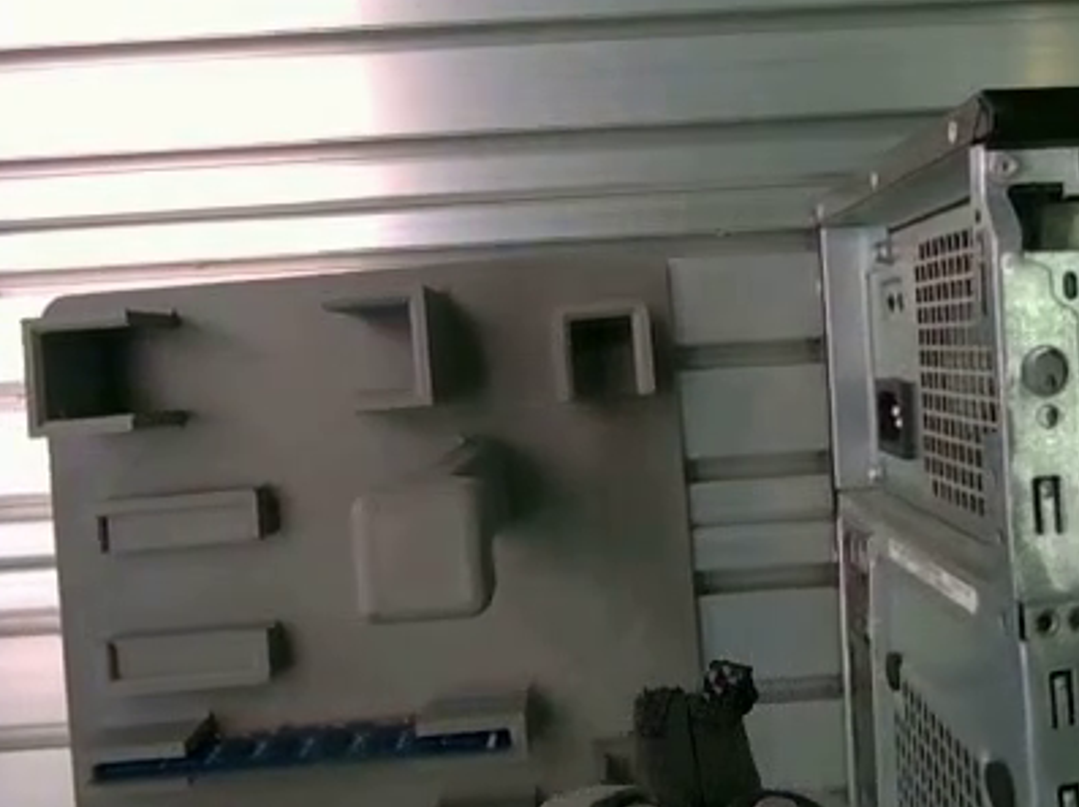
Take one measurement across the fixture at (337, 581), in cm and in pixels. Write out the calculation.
Real size ≈ 21.8 cm
Edges: (60, 614), (689, 541)
Size in the image = √((689 - 60)² + (614 - 541)²) = 633 px
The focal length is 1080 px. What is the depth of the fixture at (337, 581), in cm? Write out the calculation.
Distance from the camera = focal length × real size / size in the image = 1080 × 21.8 / 633 = 37.2 cm
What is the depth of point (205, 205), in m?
0.380
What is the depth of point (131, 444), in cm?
37.0
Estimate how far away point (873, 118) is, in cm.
38.5
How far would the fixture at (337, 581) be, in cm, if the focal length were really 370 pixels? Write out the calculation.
Distance from the camera = focal length × real size / size in the image = 370 × 21.8 / 633 = 12.7 cm
